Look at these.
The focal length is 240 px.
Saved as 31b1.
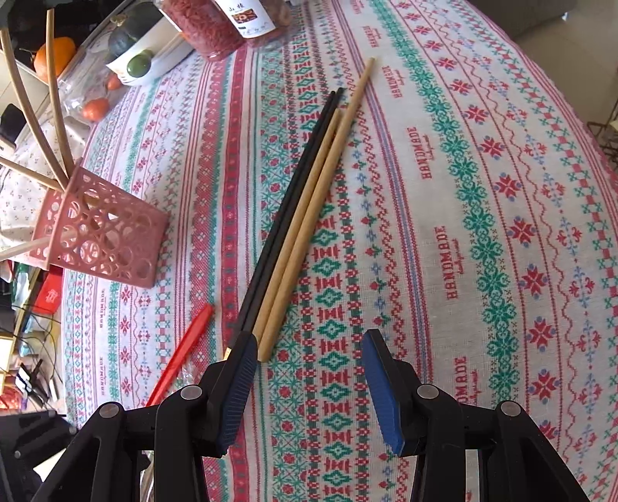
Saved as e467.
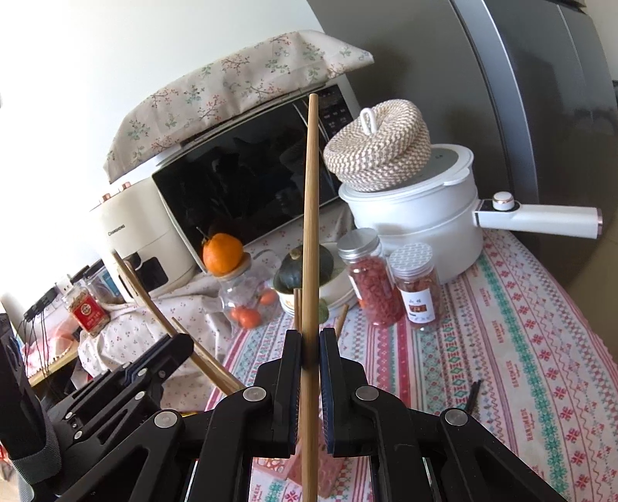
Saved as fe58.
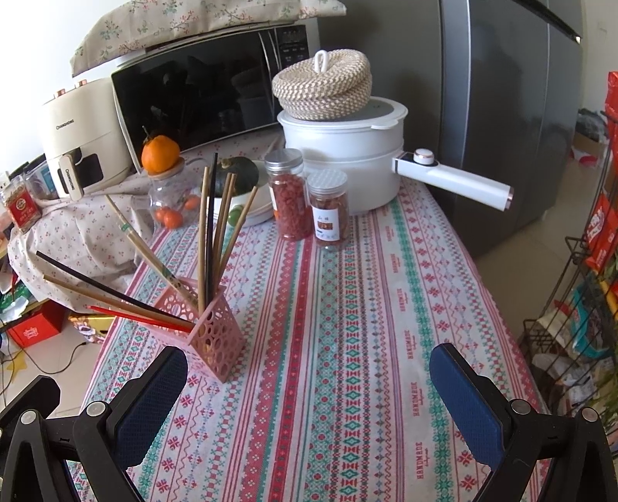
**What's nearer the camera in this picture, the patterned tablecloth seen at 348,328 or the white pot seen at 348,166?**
patterned tablecloth

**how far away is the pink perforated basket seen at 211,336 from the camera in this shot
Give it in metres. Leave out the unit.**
0.269

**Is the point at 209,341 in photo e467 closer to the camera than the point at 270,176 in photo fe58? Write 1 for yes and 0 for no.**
0

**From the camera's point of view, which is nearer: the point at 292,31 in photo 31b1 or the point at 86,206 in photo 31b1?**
point at 86,206 in photo 31b1

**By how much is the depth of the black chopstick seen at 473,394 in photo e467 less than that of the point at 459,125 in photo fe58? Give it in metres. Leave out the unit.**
0.216

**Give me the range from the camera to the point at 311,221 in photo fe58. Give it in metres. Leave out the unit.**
0.484

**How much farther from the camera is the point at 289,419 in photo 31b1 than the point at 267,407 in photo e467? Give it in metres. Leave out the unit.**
0.075

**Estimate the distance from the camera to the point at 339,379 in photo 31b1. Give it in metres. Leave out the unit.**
0.143

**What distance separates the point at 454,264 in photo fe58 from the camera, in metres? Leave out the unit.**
0.399

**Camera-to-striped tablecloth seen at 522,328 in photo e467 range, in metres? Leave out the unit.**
0.288

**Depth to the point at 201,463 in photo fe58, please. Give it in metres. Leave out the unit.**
0.223

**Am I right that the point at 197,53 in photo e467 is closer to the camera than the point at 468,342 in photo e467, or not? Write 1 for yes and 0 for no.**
0

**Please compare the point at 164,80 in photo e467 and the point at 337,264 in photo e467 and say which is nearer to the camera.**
point at 337,264 in photo e467

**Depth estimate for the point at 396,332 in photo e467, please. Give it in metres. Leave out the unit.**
0.397

